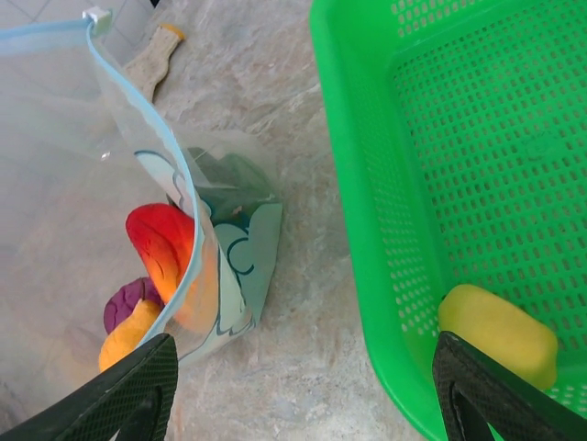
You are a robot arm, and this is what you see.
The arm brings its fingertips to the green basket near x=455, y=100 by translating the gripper 13 cm to the right, 3 cm up and 26 cm forward.
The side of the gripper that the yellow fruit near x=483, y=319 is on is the right.
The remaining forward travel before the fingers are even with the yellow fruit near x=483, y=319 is 9 cm.
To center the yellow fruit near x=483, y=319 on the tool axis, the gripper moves 10 cm to the right and 7 cm down.
